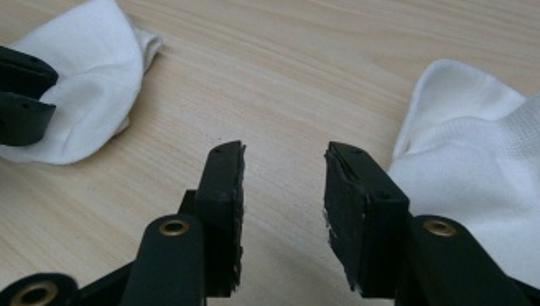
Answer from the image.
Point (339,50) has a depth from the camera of 0.188 metres.
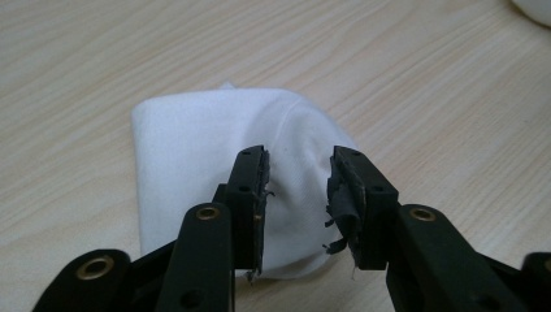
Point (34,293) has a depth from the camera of 0.107 metres.
